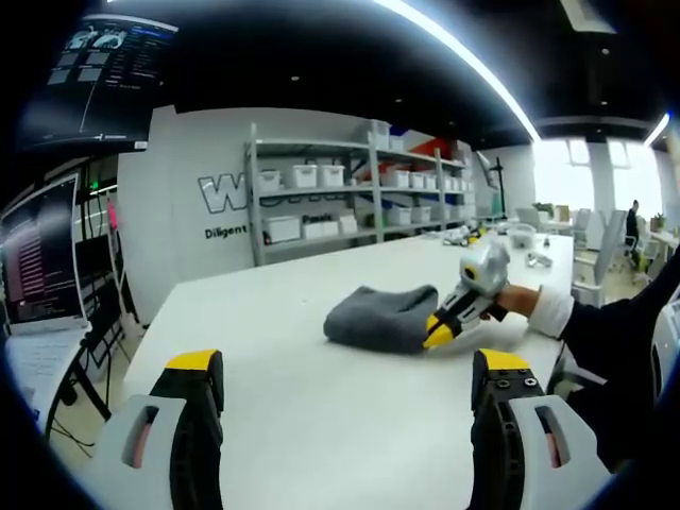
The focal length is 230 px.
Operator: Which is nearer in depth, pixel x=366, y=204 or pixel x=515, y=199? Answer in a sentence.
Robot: Looking at pixel x=366, y=204 and pixel x=515, y=199, what sits nearer the lens is pixel x=366, y=204.
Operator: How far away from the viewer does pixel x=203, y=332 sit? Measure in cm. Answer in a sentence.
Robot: Pixel x=203, y=332 appears at a camera distance of 45 cm.
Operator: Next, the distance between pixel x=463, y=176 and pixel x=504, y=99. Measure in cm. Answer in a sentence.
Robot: The segment joining pixel x=463, y=176 and pixel x=504, y=99 has a length of 231 cm.
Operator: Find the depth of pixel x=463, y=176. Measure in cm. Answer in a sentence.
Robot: Relative to the camera, pixel x=463, y=176 sits at a depth of 431 cm.
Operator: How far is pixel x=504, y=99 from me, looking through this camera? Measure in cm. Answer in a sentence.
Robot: The camera sees pixel x=504, y=99 at a depth of 209 cm.
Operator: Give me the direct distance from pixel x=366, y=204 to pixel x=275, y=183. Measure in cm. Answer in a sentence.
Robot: The Euclidean distance from pixel x=366, y=204 to pixel x=275, y=183 measures 162 cm.
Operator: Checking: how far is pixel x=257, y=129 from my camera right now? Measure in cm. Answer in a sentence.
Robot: The image puts pixel x=257, y=129 at a depth of 248 cm.
